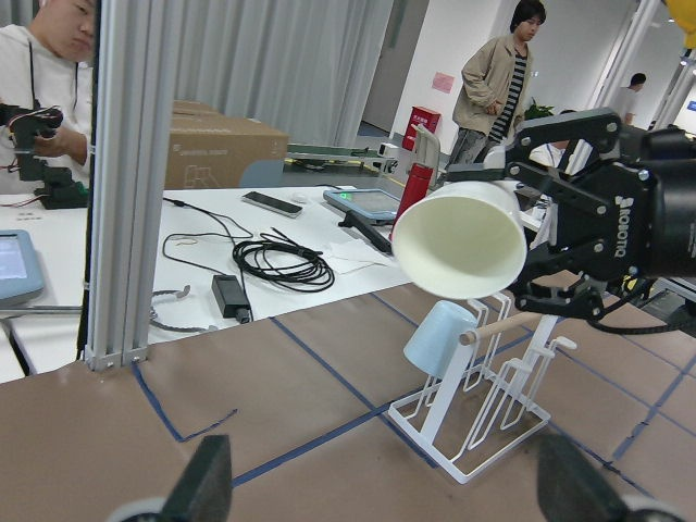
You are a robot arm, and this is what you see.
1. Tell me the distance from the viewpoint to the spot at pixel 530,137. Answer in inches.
It's about 13.7 inches away.
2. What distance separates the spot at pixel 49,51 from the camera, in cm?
Close to 136.5 centimeters.
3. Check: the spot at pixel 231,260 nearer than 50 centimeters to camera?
no
